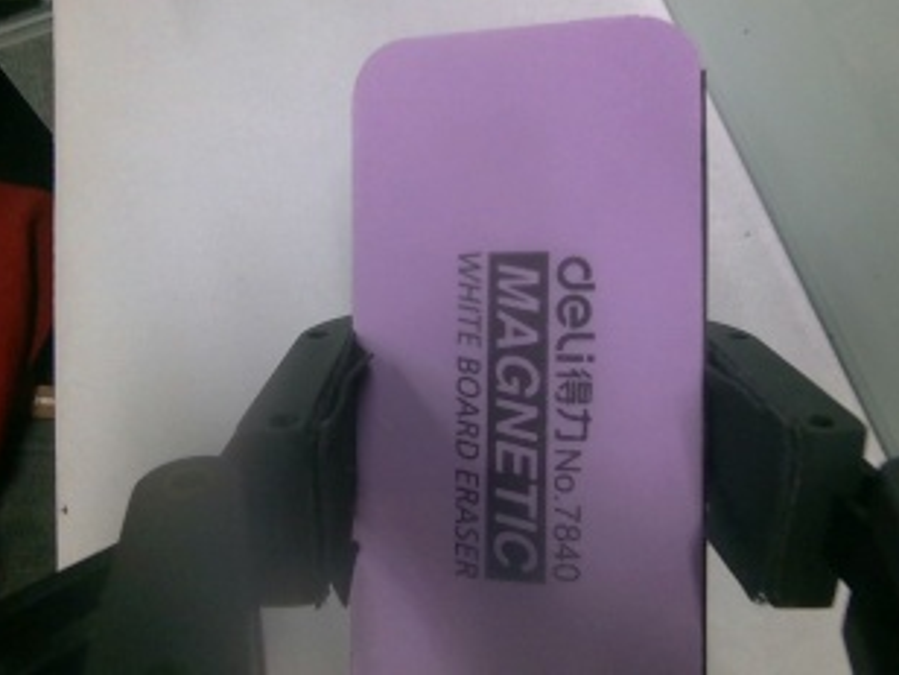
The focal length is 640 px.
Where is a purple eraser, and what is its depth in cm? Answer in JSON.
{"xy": [529, 153], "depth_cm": 8.7}
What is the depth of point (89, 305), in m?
0.169
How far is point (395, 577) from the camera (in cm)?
9.0
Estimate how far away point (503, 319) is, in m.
0.088
